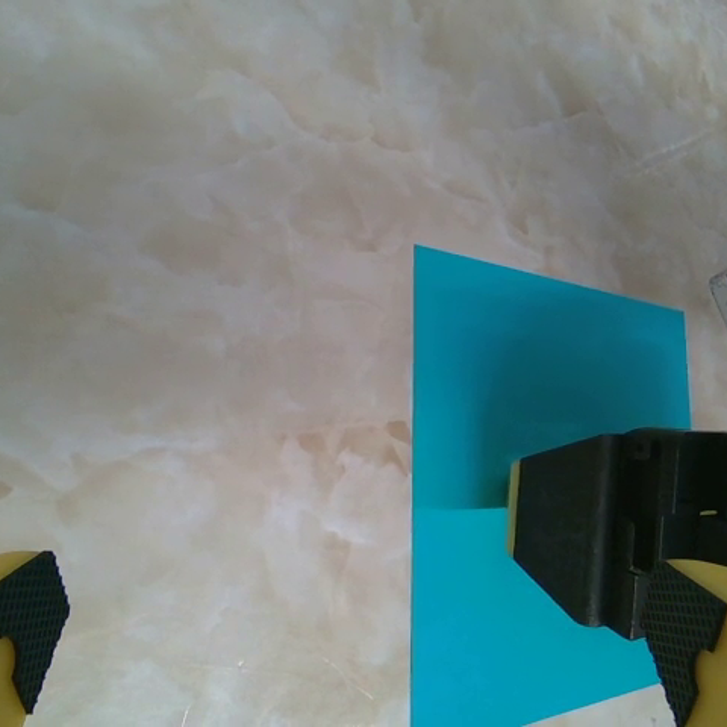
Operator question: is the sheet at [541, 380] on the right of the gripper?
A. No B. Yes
B.
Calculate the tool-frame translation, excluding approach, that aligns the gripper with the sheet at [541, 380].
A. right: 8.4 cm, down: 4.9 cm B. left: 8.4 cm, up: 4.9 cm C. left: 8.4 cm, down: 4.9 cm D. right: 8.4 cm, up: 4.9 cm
A.
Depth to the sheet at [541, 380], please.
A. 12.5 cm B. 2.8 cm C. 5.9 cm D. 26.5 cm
D.
